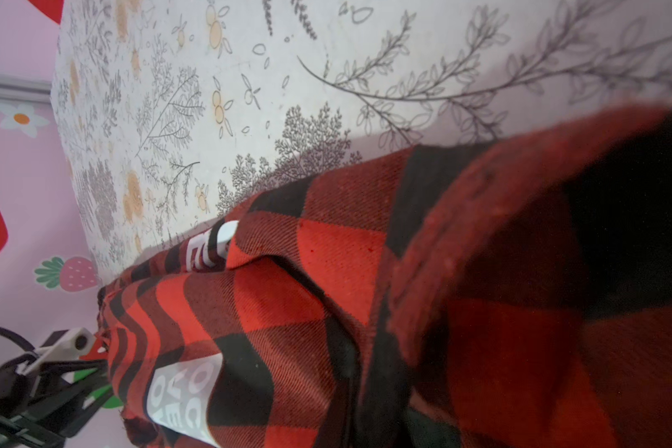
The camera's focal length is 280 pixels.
**Question:** Ignoring left-right and up-down, how far ahead of the fingers along the approach axis is the label at [187, 394]?
**Answer:** The label at [187, 394]: 38 millimeters.

**Question:** Determine the left-right offset of the label at [187, 394] from the fingertips.
**Answer:** 92 millimeters to the left, approximately.

